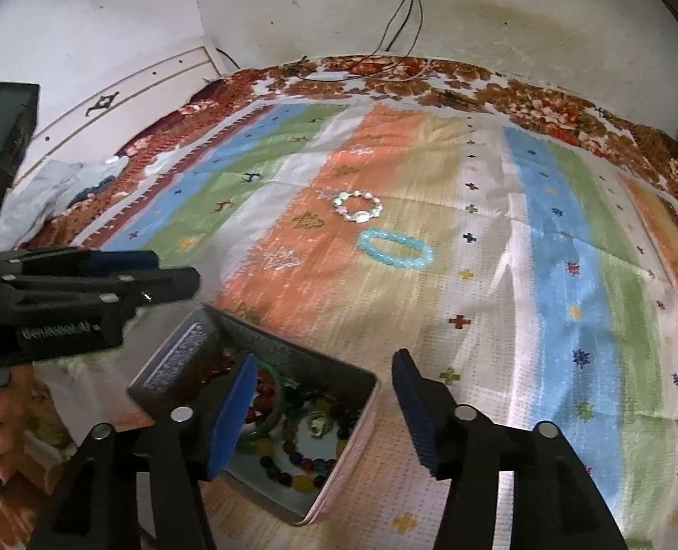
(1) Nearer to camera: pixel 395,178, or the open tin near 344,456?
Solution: the open tin near 344,456
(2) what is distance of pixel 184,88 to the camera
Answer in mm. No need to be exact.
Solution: about 888 millimeters
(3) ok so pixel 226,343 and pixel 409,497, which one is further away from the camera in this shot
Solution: pixel 226,343
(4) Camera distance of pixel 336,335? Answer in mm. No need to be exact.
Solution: about 246 millimeters
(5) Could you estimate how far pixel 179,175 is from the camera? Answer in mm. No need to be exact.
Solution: about 502 millimeters
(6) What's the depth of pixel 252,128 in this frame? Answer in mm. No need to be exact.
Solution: about 617 millimeters
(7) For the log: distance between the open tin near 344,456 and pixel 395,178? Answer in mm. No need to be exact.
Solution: about 373 millimeters
